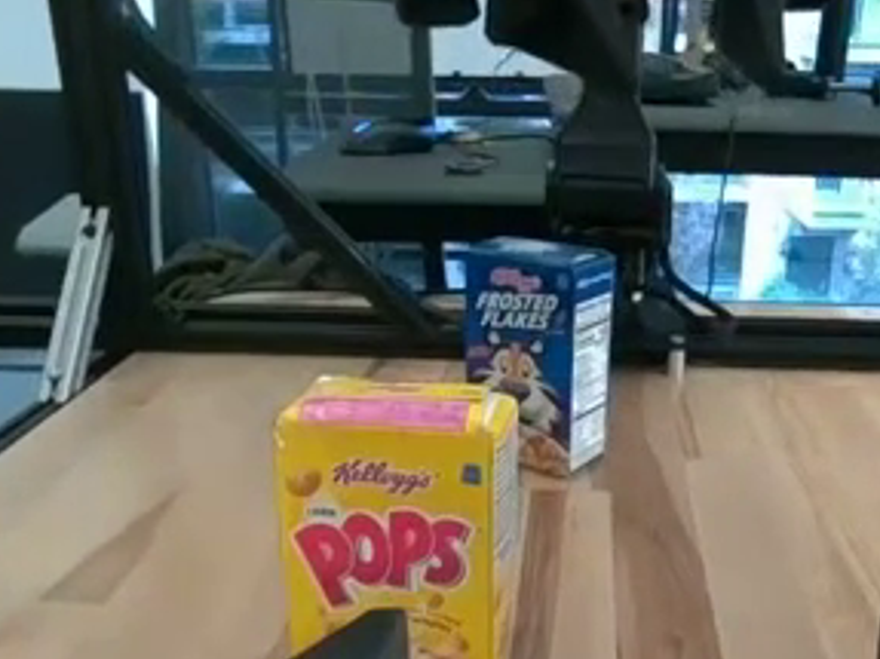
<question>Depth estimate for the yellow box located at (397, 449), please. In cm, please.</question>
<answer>32 cm</answer>
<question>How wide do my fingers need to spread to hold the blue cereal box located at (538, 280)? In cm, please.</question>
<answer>8 cm</answer>
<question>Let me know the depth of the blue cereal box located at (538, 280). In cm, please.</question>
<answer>54 cm</answer>
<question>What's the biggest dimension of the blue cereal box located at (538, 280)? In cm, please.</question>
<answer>13 cm</answer>
